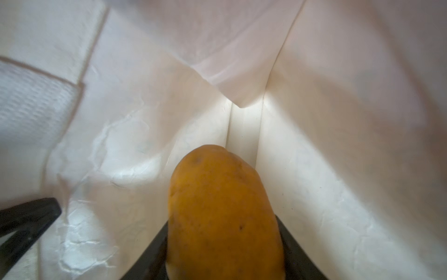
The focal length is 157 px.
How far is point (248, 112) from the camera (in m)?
0.294
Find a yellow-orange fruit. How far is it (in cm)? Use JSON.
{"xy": [222, 213], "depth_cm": 6.8}
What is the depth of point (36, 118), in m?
0.072
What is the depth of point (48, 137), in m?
0.082
